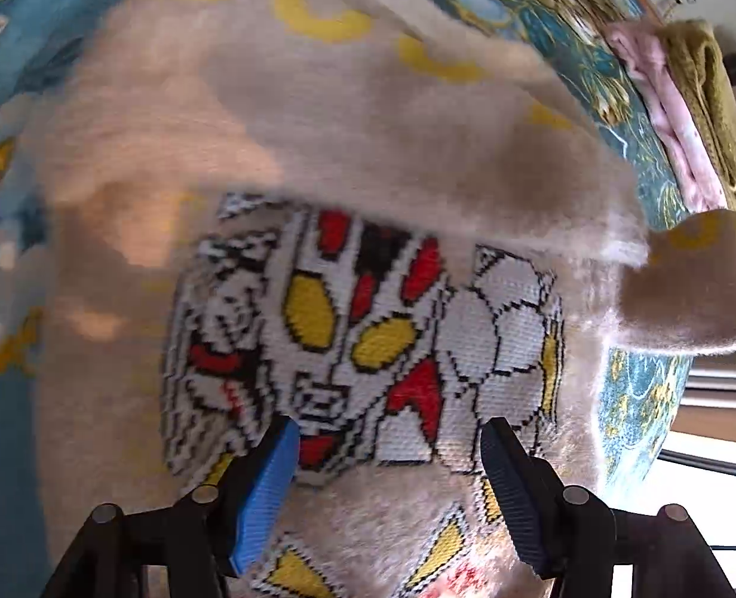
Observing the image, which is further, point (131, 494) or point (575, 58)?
point (575, 58)

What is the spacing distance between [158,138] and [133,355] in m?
0.087

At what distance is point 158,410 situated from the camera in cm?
12.1

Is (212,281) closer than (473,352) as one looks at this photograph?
Yes

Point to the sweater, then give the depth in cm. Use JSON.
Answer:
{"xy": [380, 275], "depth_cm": 15.6}

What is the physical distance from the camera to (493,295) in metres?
0.174

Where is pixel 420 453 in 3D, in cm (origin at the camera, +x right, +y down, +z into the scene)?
(2.4, 7.1, 15.7)

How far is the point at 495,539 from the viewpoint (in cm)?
16.7

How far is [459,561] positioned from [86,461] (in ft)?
0.636

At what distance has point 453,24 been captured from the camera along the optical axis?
0.167 m

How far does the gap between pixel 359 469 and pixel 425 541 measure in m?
0.058

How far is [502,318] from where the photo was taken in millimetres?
173

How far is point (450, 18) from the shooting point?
0.544ft

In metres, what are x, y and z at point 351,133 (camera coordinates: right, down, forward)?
(-0.008, -0.071, 0.147)

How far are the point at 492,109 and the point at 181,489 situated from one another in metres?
0.230

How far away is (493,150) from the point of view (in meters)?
0.169

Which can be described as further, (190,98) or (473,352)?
(473,352)

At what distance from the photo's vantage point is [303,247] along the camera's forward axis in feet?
0.472
